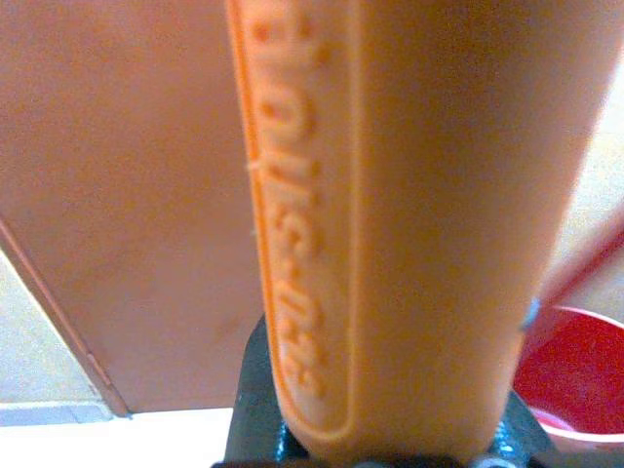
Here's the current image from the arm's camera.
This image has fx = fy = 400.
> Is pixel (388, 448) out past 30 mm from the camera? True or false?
True
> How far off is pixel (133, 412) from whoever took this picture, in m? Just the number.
0.993
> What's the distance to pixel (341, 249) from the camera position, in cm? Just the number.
5.4
